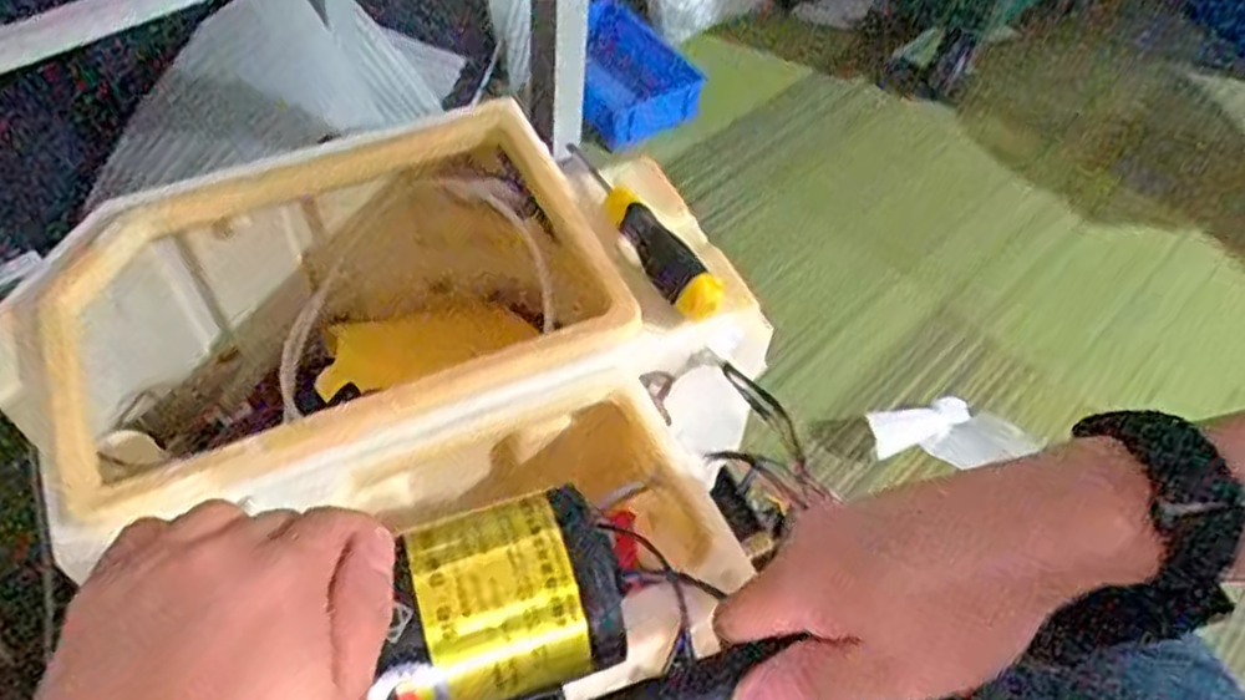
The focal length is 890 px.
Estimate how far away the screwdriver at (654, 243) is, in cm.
52.8
